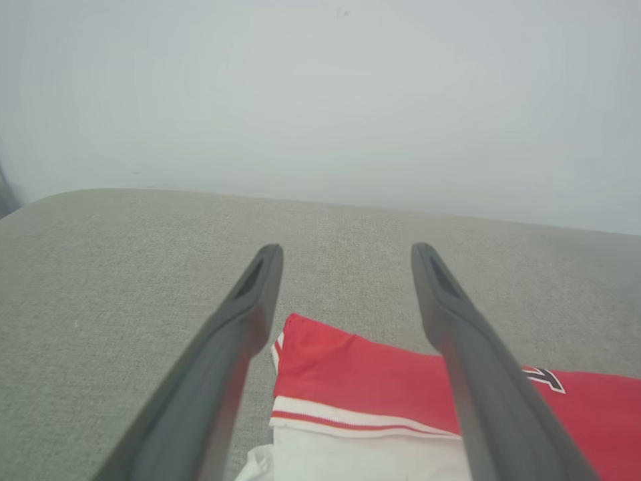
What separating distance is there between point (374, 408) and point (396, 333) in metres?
0.07

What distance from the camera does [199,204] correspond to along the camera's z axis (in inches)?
18.22

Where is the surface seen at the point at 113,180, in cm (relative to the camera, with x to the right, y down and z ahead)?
(-42.2, -12.5, 70.8)

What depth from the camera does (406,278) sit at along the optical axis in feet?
1.10

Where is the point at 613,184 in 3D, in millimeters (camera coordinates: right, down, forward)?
(648, -123, 643)

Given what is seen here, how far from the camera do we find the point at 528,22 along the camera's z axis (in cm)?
49.1

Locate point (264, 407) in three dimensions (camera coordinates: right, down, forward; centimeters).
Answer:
(-3.7, 11.0, 22.3)

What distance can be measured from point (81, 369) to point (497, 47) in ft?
2.25

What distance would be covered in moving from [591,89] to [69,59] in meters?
0.94

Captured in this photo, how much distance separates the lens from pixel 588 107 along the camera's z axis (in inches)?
22.03

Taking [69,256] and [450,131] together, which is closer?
[69,256]

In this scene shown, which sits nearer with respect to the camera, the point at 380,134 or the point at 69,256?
the point at 69,256

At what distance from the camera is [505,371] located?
0.198 feet

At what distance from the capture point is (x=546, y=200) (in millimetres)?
672

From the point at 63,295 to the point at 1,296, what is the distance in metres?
0.05

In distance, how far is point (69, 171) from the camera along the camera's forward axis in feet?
2.31

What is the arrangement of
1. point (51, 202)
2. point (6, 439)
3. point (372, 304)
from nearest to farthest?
point (6, 439), point (372, 304), point (51, 202)

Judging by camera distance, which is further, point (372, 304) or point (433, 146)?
point (433, 146)

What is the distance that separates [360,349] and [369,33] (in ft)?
1.67

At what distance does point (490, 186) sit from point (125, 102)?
725 millimetres

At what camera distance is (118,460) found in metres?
0.05

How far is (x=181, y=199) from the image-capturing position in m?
0.48

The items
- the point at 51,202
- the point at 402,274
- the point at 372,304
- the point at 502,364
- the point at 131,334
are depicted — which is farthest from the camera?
the point at 51,202
